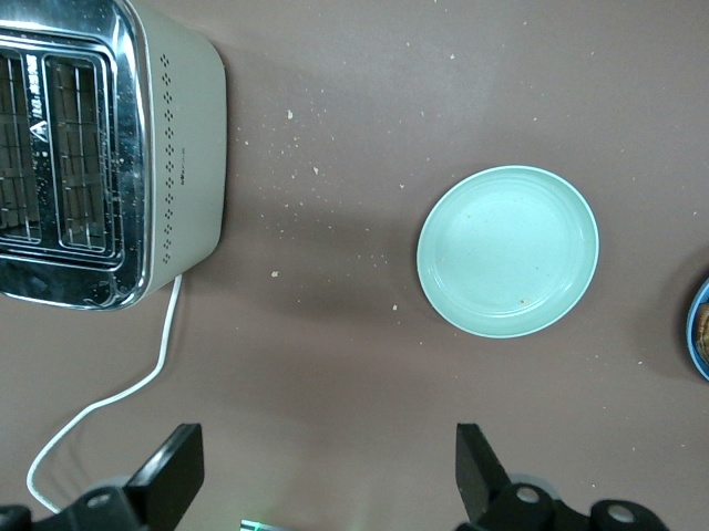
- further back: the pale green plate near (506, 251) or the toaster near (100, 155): pale green plate
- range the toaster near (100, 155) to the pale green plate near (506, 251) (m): 0.407
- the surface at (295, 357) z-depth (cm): 55.3
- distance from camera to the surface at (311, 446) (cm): 59.3
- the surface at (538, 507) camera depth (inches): 3.9
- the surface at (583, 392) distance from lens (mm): 545
